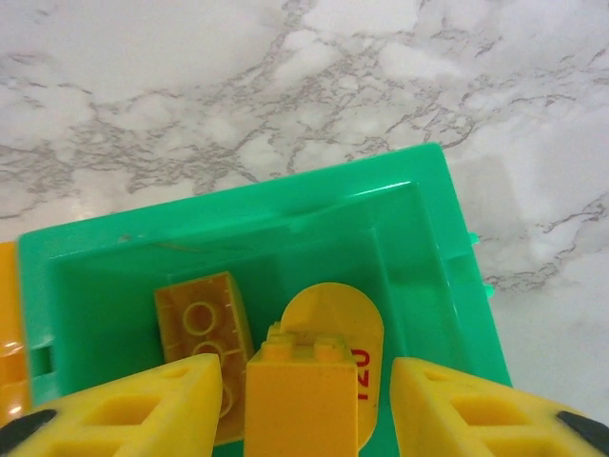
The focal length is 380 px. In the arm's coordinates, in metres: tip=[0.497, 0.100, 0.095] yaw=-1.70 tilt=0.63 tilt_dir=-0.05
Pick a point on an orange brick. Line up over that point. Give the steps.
Orange brick: pixel (303, 396)
Spot straight below the gripper: (309, 367)
Error right in the image ≈ -0.002 m
Error up in the image ≈ -0.007 m
Image right, in the arm's axes = (cos(yaw), sin(yaw)) = (cos(-1.70), sin(-1.70)) = (-0.129, -0.992)
Image up, in the arm's axes = (-sin(yaw), cos(yaw)) = (0.992, -0.129)
Move = error right × image right + error up × image up = -0.002 × (-0.129, -0.992) + (-0.007) × (0.992, -0.129) = (-0.007, 0.003) m
New position = tip + move = (0.497, 0.100) + (-0.007, 0.003) = (0.490, 0.103) m
Distance to move = √((-0.007)² + 0.003²) = 0.008 m
Lined up before moving (within 0.02 m)? 0.008 < 0.02, so yes
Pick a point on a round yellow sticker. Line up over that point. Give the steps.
Round yellow sticker: pixel (332, 309)
Spot straight below the gripper: (309, 367)
Error right in the image ≈ 0.007 m
Error up in the image ≈ 0.016 m
Image right, in the arm's axes = (cos(yaw), sin(yaw)) = (cos(-1.70), sin(-1.70)) = (-0.129, -0.992)
Image up, in the arm's axes = (-sin(yaw), cos(yaw)) = (0.992, -0.129)
Move = error right × image right + error up × image up = 0.007 × (-0.129, -0.992) + 0.016 × (0.992, -0.129) = (0.015, -0.009) m
New position = tip + move = (0.497, 0.100) + (0.015, -0.009) = (0.512, 0.091) m
Distance to move = √(0.015² + (-0.009)²) = 0.017 m
Lined up before moving (within 0.02 m)? 0.017 < 0.02, so yes
